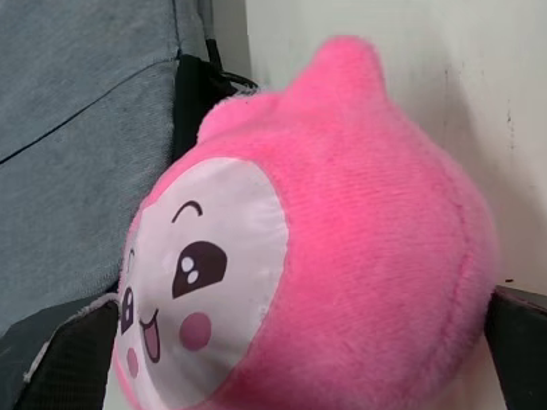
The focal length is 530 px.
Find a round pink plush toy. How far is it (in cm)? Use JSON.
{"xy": [305, 288], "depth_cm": 8.3}
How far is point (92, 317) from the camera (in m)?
0.094
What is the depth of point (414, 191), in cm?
8.5
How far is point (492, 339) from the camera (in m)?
0.094
